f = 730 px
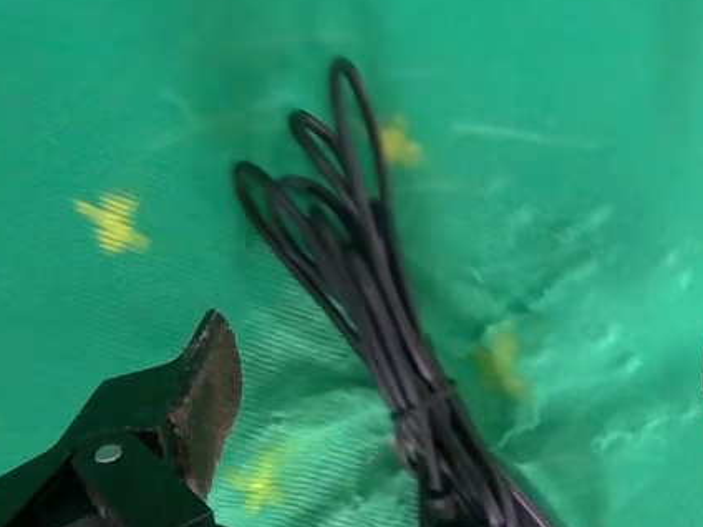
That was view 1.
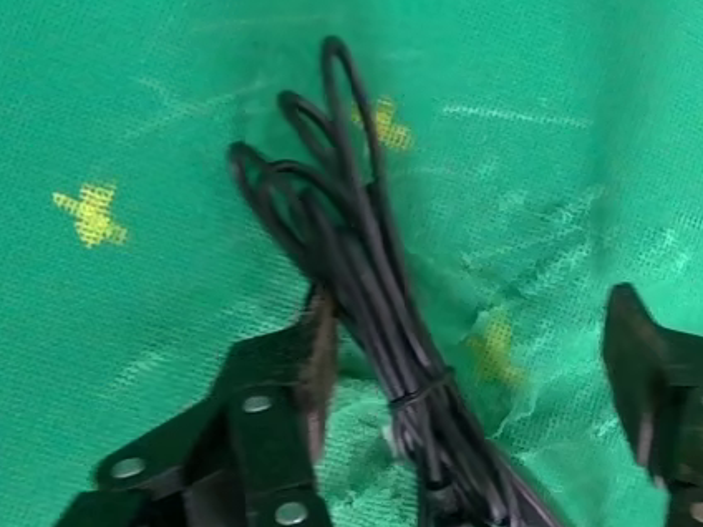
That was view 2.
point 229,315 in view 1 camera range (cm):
19.0
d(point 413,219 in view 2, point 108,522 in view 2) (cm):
11.8
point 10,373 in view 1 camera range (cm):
18.1
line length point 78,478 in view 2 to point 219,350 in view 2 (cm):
4.4
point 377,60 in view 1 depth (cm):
19.9
